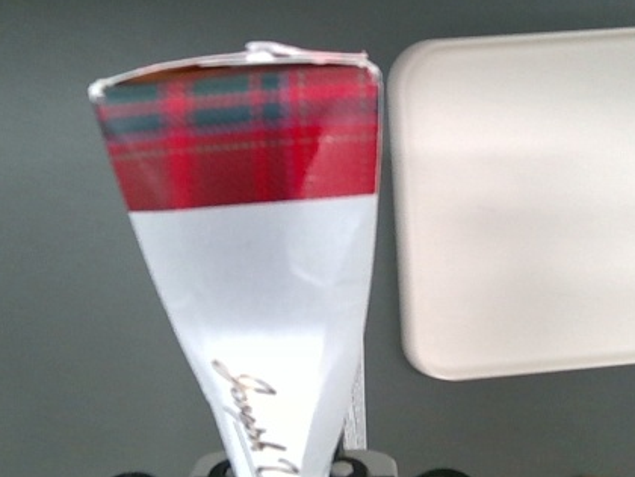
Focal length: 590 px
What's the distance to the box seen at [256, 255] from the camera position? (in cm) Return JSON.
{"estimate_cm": 9.4}
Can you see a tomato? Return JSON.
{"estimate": false}
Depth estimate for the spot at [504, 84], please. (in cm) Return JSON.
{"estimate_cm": 44.3}
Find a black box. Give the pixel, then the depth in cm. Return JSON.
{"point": null, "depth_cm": null}
